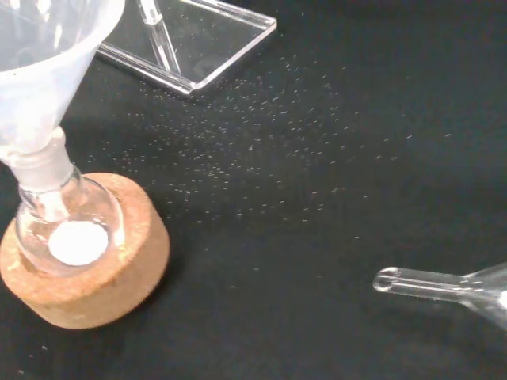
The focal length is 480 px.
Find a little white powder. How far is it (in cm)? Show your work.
Position in the image: (76, 243)
Edges: (78, 221), (78, 265)
Apparent span = 265 - 221 = 44 px
True span: about 2.1 cm
Depth = focal length * true span / apparent span = 480 * 2.1 / 44 = 22.9 cm
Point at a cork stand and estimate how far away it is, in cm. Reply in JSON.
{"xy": [89, 300], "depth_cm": 22.2}
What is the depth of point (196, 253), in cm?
25.8
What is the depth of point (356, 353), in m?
0.212
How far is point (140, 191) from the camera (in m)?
0.254
